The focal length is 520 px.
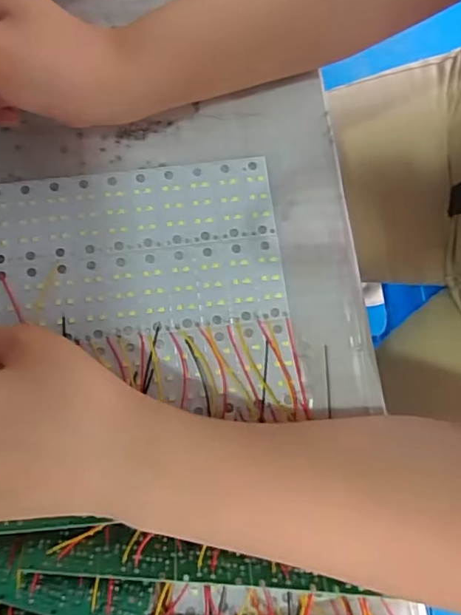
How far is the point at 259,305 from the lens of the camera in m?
0.289

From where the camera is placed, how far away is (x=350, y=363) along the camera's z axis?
0.977 ft

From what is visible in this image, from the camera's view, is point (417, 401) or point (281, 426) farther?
point (417, 401)

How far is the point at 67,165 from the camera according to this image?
275 millimetres

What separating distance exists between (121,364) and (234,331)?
63mm

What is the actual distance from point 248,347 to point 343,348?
0.171ft

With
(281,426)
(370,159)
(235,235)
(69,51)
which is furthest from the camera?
(370,159)

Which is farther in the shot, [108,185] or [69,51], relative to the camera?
[108,185]

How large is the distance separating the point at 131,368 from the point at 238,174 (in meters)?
0.122

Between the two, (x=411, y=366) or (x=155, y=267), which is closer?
(x=155, y=267)

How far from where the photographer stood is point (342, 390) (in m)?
0.296

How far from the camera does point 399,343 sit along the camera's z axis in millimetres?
537

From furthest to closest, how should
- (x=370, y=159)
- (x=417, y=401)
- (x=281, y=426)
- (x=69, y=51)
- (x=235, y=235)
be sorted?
1. (x=417, y=401)
2. (x=370, y=159)
3. (x=235, y=235)
4. (x=281, y=426)
5. (x=69, y=51)

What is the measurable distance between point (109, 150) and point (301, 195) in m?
0.113

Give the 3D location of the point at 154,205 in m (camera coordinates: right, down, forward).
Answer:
(-0.043, -0.057, 0.281)

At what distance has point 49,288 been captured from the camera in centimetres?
27.0

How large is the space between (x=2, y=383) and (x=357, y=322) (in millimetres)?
187

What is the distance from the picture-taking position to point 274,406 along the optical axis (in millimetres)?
288

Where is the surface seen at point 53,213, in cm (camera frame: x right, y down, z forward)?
(-9.7, -5.2, 27.1)

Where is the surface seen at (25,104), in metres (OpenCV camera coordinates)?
(-0.093, -0.092, 0.216)

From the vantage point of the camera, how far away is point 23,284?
0.268 m

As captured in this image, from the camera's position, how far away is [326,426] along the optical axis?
10.58 inches

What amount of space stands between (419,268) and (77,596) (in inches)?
15.48
